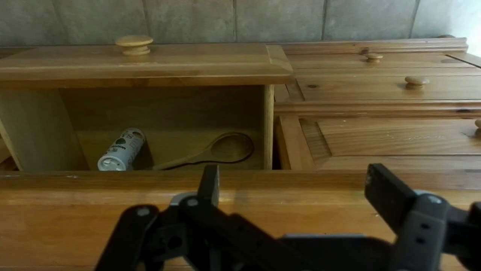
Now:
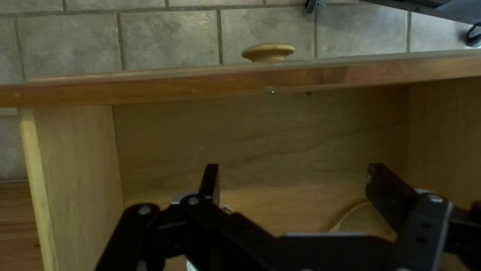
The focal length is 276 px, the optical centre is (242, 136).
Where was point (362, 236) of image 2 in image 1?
on the gripper
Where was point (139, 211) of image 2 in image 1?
on the gripper
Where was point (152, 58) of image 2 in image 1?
out of view
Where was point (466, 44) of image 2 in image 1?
out of view
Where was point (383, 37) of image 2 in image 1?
out of view
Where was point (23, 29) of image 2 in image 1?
out of view
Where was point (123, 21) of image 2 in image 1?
out of view
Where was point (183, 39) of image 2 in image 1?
out of view
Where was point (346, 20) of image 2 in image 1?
out of view
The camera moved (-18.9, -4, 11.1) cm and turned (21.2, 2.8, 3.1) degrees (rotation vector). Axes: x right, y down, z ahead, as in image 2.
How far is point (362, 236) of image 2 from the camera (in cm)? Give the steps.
Match in image 1: it moves with the camera, so can't triangulate
Depth ≈ 9.8 cm
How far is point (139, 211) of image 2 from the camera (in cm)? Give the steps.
Match in image 1: it moves with the camera, so can't triangulate
Depth ≈ 10.6 cm
